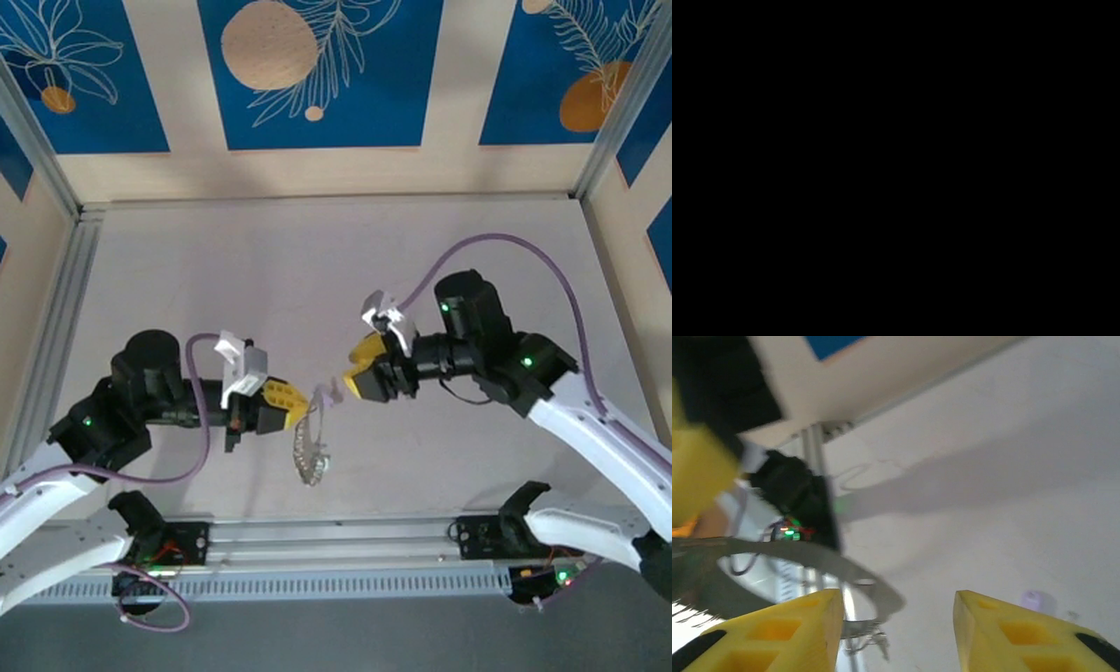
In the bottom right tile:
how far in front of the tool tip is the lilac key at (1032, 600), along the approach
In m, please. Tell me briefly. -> Roughly 0.165 m.
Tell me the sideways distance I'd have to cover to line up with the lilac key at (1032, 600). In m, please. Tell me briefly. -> Approximately 0.157 m to the right.
